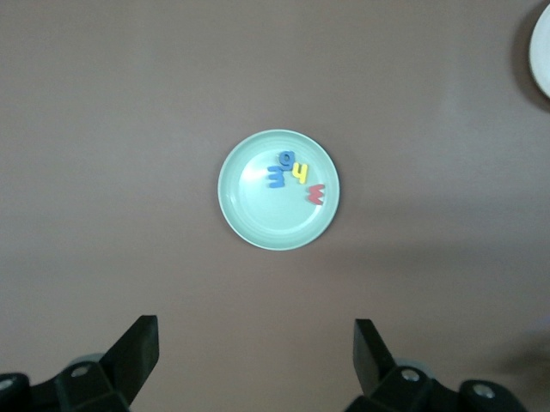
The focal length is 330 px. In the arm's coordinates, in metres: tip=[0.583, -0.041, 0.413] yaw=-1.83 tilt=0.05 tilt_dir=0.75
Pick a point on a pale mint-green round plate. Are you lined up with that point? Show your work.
Pale mint-green round plate: at (281, 218)
Spot straight below the gripper: (283, 231)
Error right in the picture ≈ -0.003 m
Error up in the picture ≈ 0.023 m
Picture right, in the arm's axes = (cos(yaw), sin(yaw)) = (cos(-1.83), sin(-1.83)) = (-0.256, -0.967)
Picture up, in the arm's axes = (-sin(yaw), cos(yaw)) = (0.967, -0.256)
Move = error right · picture right + error up · picture up = -0.003 · (-0.256, -0.967) + 0.023 · (0.967, -0.256) = (0.023, -0.003) m
Target = tip + move = (0.583, -0.041) + (0.023, -0.003) = (0.606, -0.044) m
Distance to move = √(0.023² + (-0.003)²) = 0.023 m
Lined up (within 0.02 m)? 0.023 ≥ 0.02, so no
